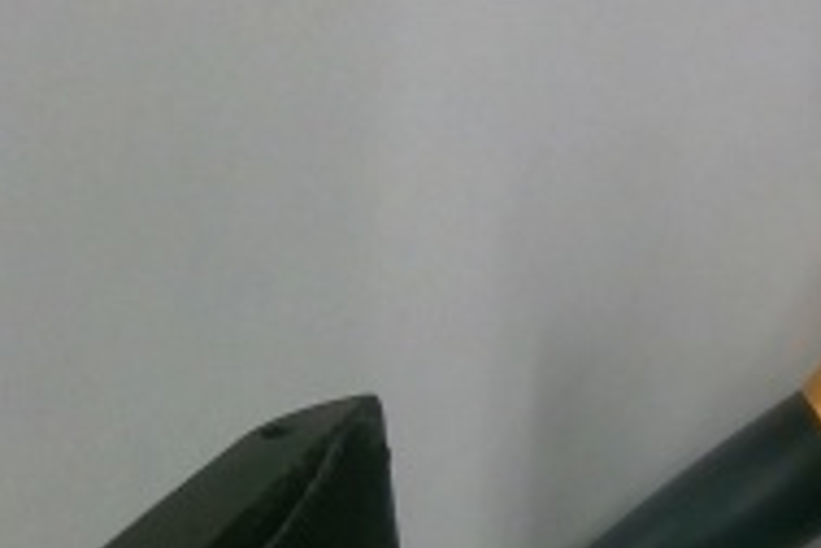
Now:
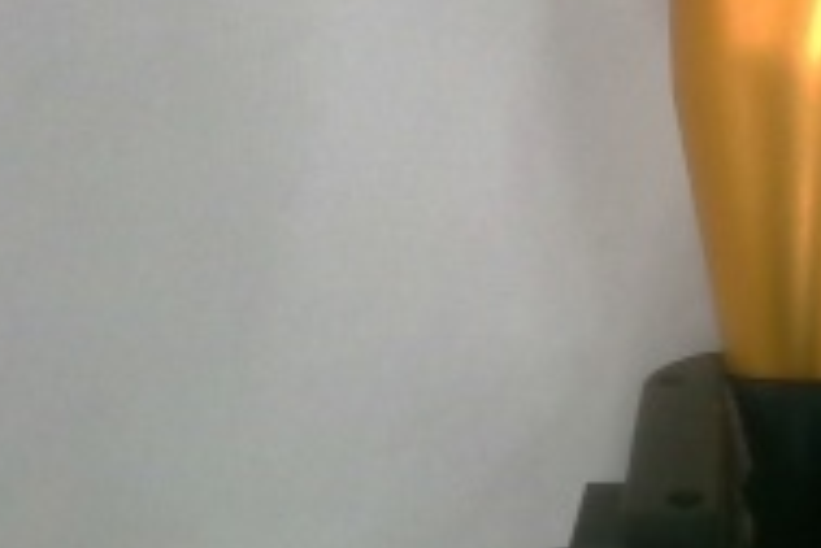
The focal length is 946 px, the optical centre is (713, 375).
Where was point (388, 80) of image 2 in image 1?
[466, 201]
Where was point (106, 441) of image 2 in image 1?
hidden
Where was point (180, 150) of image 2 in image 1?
[311, 288]
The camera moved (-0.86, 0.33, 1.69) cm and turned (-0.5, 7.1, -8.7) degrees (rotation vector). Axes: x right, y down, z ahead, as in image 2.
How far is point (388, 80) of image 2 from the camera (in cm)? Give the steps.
In image 1: (466, 201)
Lens distortion: small
Corrected for the turn = (466, 201) rotated by (0.5, -7.1, 8.7) degrees = (367, 139)
Shift in y = 139 − 80 = 59 px
Pixels from centre = 139 − 375 = -236 px
Depth = (focal length × move down − pixels from centre × move ahead) / shift = (946 × 0.33 − (-236) × 1.69) / 59 = (312.18 − (-398.84)) / 59 = 711.02 / 59 = 12.1 cm
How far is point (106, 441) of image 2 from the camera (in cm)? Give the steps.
In image 1: hidden, so can't triangulate
Depth ≈ 11.1 cm
